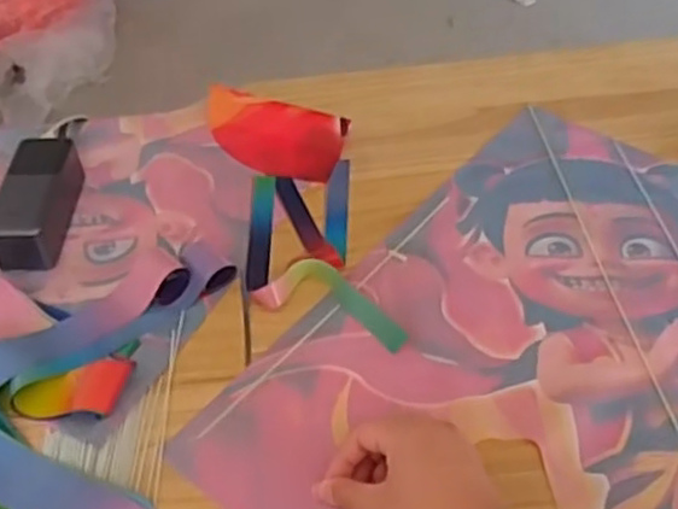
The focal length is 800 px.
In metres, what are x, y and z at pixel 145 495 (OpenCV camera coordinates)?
(-0.135, 0.168, 0.555)

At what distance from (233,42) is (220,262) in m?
1.274

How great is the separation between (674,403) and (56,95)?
1.448 meters

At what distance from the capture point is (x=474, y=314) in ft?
2.169

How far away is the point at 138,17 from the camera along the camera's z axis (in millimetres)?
1876

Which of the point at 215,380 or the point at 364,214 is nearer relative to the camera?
the point at 215,380

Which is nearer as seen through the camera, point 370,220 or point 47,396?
point 47,396

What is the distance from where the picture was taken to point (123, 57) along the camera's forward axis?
1.786 m

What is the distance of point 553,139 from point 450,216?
15.1cm

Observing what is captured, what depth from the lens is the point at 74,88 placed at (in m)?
1.699

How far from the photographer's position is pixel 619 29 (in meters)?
1.826

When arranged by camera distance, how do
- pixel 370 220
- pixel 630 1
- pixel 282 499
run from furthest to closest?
1. pixel 630 1
2. pixel 370 220
3. pixel 282 499

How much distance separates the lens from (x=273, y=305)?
2.181 ft

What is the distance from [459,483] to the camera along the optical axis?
0.472m

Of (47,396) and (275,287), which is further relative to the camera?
(275,287)

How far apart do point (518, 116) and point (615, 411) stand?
0.348m

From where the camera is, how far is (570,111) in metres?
0.818

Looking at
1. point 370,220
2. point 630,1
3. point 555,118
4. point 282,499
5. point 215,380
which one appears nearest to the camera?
point 282,499

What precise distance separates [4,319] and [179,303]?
0.141m

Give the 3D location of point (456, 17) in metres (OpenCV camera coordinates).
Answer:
(0.270, -0.545, 1.853)

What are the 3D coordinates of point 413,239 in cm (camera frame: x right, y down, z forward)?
(6.6, -1.3, 71.7)

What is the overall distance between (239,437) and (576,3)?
5.183ft

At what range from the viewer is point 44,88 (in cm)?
168.6
